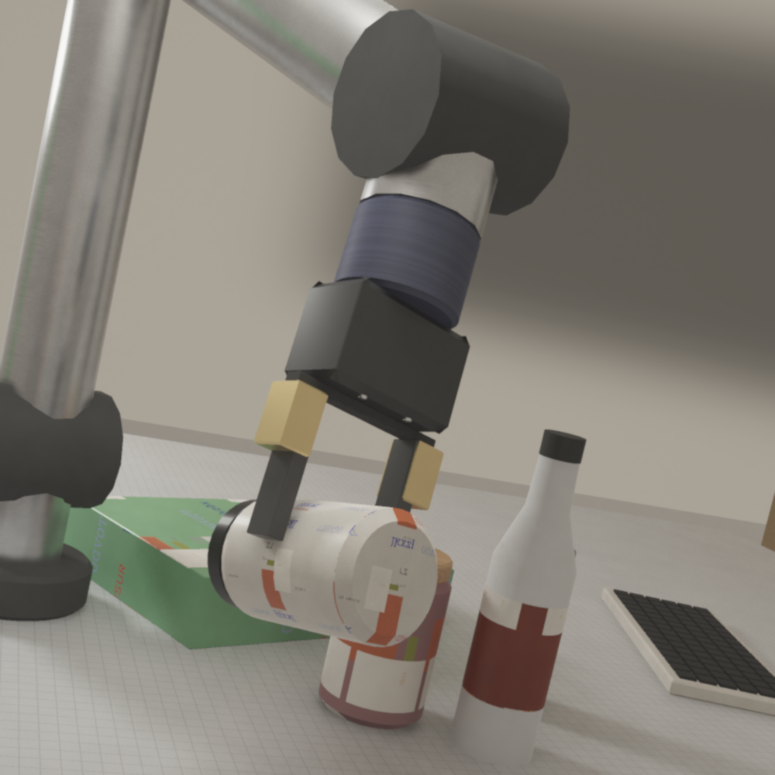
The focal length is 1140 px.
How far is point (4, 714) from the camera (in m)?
0.70
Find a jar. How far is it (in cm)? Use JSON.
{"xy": [329, 570], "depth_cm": 54.1}
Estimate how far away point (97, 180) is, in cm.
84.4
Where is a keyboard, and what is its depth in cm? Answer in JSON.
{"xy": [694, 652], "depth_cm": 112.3}
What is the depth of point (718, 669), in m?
1.08
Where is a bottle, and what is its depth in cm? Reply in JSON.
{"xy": [521, 615], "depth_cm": 77.9}
